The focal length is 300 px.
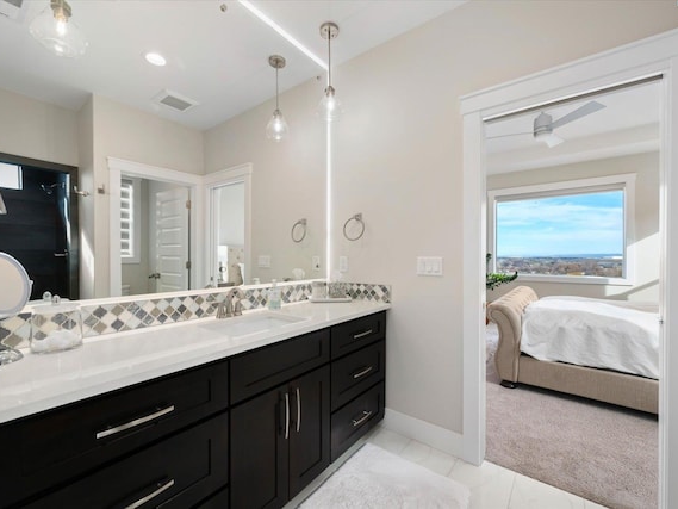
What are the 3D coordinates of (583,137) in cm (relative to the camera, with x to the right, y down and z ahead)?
(325, -155, 413)

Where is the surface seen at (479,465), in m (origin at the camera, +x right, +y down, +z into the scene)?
(0.82, 1.24, 1.80)

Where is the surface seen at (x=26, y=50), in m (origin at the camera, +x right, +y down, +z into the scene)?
(-1.17, -0.76, 1.10)

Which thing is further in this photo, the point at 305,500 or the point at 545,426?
the point at 545,426

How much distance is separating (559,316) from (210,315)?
291 cm

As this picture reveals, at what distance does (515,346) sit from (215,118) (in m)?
3.07

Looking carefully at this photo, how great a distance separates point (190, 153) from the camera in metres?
1.61

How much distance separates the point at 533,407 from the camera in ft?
8.31

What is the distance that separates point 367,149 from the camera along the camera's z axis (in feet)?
7.39

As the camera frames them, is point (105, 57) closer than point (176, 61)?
Yes

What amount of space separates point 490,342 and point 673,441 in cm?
294

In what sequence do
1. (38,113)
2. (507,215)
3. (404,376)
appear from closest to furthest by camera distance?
(38,113), (404,376), (507,215)

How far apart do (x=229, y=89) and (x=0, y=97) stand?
104cm

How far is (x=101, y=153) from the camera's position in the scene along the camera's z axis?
1.28 meters

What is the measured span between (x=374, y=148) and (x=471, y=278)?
113cm

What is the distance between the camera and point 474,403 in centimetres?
181

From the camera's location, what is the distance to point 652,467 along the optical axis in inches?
71.1

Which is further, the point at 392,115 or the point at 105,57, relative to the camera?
the point at 392,115

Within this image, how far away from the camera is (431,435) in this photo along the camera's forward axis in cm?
197

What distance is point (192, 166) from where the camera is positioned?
1629mm

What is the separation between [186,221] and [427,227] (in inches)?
57.0

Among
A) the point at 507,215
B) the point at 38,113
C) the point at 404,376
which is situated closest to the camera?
the point at 38,113

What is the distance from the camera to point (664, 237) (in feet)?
4.47
